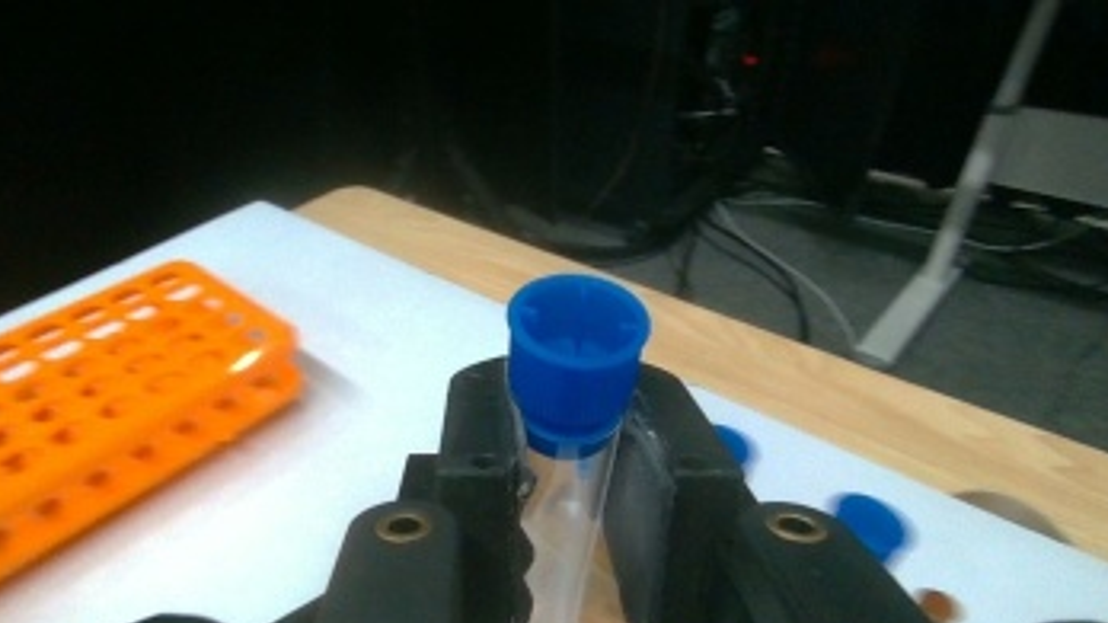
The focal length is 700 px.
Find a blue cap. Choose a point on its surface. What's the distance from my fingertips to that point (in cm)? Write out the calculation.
Where the fingertips would meet: at (545, 422), depth ≈ 11.2 cm
Blue cap: at (579, 321), depth ≈ 7.1 cm
Ahead = object depth - fingertip depth = 7.1 - 11.2 = -4.1 cm
Right of the fingertips ≈ 0.0 cm
Down from the fingertips ≈ -1.3 cm
Distance = √(ahead² + right² + down²) = √((-4.1)² + 0.0² + (-1.3)²) = 4.3 cm
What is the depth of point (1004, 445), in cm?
35.7
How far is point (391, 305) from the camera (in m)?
0.452
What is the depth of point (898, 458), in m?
0.354
